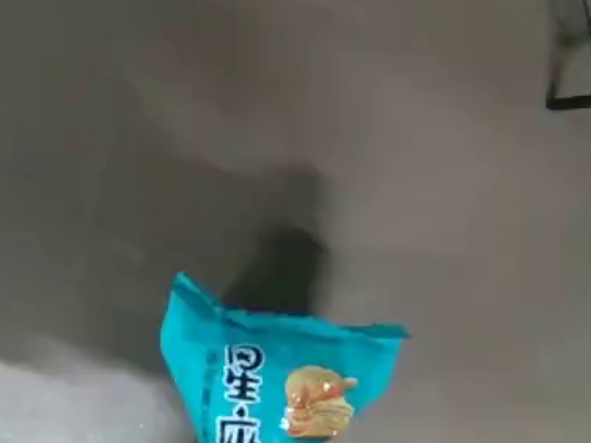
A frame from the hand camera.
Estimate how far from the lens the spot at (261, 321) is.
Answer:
12.7 centimeters
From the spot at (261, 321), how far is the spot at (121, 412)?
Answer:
6.0 centimeters
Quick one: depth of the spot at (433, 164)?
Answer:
19.1 centimeters
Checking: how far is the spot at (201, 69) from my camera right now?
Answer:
16.0 centimeters
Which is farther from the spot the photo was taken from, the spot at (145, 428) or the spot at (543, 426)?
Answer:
the spot at (543, 426)
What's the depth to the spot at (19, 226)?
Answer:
14.6 centimeters
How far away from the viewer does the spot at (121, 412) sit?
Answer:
16.0 centimeters
